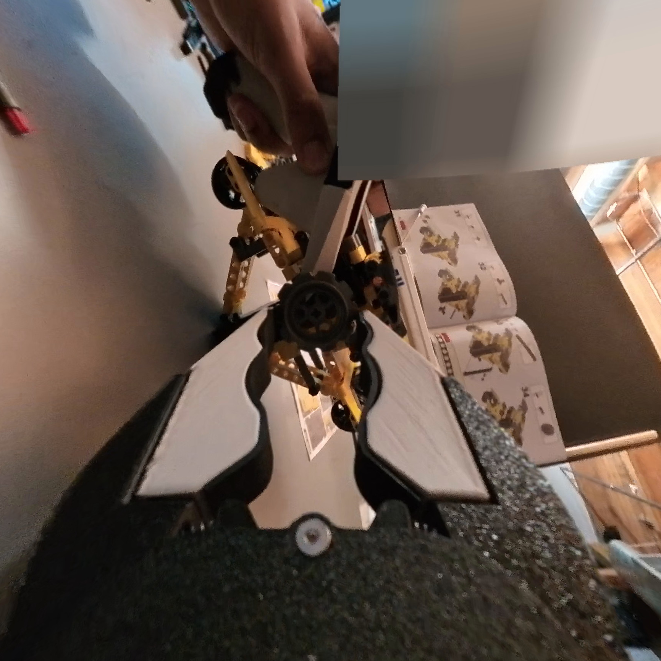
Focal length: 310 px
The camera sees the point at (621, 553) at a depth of 411.0 cm.
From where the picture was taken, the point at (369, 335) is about 11.8 cm away.
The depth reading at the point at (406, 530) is 5.3 cm.
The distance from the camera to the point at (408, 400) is 8.5 cm.
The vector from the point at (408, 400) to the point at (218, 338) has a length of 16.7 cm.
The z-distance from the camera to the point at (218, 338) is 21.7 cm.
